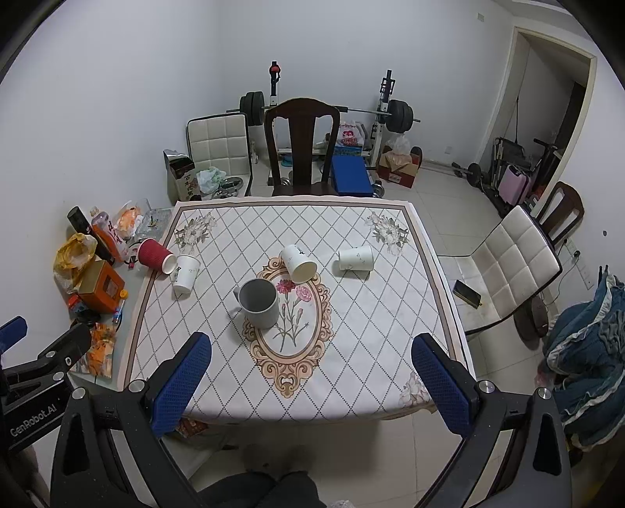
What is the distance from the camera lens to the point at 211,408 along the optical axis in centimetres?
42.1

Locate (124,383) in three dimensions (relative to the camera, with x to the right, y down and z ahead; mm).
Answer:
(-470, 299, 416)

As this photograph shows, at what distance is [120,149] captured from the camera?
0.66m

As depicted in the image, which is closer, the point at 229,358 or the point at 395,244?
the point at 229,358

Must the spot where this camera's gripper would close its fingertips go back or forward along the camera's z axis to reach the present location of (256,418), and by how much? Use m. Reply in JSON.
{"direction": "forward", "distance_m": 0.293}

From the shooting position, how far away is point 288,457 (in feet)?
2.81

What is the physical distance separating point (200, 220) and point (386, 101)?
1918mm

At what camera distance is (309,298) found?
0.60 meters

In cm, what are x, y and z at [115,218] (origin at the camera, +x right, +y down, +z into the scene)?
(-71.8, -17.3, 65.5)

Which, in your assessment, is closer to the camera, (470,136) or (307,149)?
(307,149)

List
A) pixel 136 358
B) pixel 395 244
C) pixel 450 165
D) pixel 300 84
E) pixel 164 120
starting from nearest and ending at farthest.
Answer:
pixel 136 358 → pixel 395 244 → pixel 164 120 → pixel 300 84 → pixel 450 165

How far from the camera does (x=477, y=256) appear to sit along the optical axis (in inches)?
40.82

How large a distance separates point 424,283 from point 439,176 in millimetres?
2388

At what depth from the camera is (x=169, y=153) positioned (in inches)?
41.09

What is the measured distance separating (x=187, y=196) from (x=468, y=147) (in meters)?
3.03

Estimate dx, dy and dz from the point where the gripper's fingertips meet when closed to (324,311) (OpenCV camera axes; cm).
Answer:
(3.3, 7.5, 45.0)

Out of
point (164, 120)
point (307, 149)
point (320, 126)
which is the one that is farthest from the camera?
point (320, 126)

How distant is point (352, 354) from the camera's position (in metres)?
0.52

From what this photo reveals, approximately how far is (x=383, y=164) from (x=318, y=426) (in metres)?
2.19

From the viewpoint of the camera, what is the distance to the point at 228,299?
588 millimetres

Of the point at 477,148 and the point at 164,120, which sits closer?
the point at 164,120

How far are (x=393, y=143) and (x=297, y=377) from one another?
2.18 m

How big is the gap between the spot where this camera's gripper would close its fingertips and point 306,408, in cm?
40.6

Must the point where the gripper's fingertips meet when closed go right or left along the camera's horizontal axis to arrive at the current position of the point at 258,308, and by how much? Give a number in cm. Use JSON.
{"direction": "left", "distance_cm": 11.9}

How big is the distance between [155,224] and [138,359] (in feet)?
1.60

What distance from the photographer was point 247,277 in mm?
631

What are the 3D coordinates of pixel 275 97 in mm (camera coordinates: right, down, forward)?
(-303, -1445, 1698)
